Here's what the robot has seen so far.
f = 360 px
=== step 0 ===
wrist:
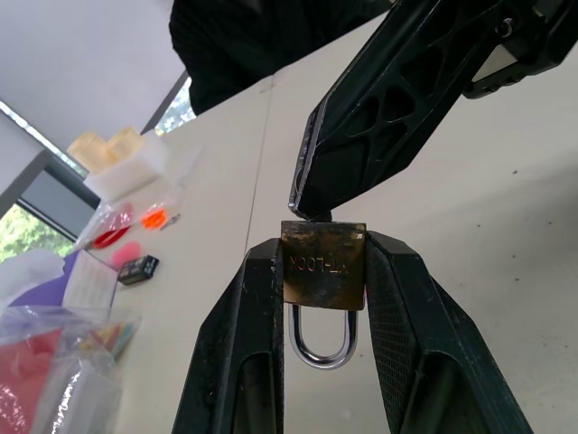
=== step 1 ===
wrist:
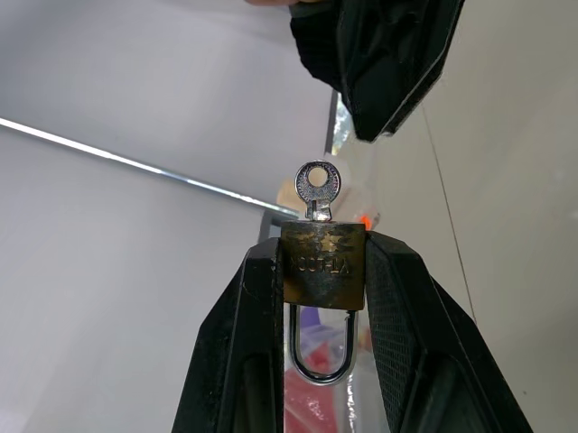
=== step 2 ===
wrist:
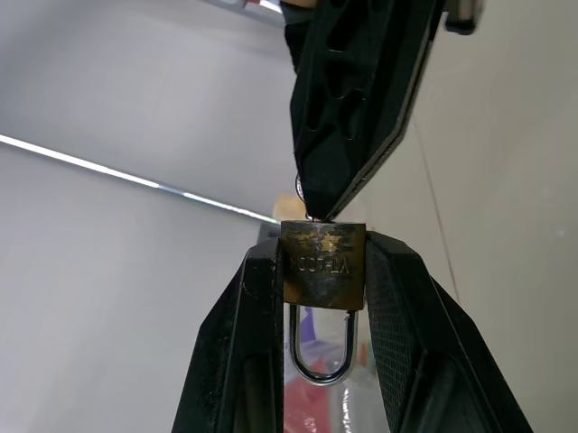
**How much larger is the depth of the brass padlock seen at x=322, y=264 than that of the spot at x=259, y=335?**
0.036 m.

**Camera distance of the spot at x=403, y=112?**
0.083 m.

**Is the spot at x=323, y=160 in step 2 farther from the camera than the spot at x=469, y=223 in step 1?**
No.

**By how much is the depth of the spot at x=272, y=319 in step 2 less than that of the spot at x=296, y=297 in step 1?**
0.036 m.

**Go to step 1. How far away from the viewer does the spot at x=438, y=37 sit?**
0.087 m.

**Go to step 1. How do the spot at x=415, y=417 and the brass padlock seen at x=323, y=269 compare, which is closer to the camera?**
The spot at x=415, y=417.

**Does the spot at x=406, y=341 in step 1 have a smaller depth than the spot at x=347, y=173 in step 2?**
Yes.

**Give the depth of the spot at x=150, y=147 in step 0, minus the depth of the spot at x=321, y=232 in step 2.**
0.543 m.

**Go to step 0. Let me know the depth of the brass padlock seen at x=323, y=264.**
0.098 m.

